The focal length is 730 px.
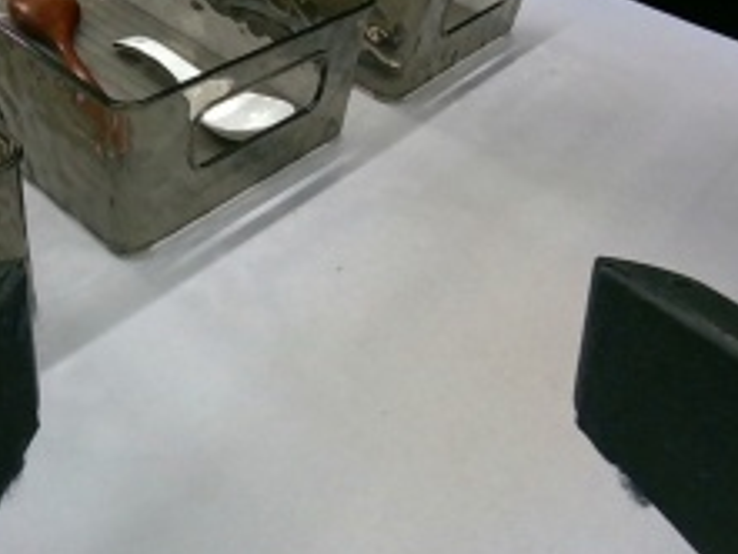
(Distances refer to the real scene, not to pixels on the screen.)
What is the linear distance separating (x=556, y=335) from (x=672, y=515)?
0.23 meters

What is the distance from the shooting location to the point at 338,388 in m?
0.27

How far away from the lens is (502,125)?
425 mm

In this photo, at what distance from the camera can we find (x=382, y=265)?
323mm

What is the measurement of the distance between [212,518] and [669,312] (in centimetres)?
17.8

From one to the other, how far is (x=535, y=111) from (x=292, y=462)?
28.1 centimetres

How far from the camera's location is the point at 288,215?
0.33 meters

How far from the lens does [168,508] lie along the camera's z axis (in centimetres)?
22.4

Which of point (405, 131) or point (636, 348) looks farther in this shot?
point (405, 131)

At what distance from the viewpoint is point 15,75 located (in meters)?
0.27

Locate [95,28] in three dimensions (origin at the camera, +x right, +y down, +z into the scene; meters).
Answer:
(-0.165, -0.151, 0.410)

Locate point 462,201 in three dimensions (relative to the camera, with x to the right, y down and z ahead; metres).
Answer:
(0.044, -0.037, 0.368)

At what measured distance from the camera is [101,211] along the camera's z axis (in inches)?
11.03

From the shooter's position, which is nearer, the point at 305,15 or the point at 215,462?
the point at 215,462

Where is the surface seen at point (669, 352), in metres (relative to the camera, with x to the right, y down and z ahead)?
(0.032, 0.008, 0.084)

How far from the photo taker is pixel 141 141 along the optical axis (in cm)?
25.4

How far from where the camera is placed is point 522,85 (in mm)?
463

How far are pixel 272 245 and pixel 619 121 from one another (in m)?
0.25

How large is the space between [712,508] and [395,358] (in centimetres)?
20.8

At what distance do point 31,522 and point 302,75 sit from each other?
0.24m

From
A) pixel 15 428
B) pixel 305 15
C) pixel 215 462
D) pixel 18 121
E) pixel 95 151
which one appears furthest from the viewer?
pixel 305 15

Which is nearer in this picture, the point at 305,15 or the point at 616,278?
the point at 616,278

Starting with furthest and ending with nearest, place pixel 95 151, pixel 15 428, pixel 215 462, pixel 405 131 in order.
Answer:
pixel 405 131, pixel 95 151, pixel 215 462, pixel 15 428
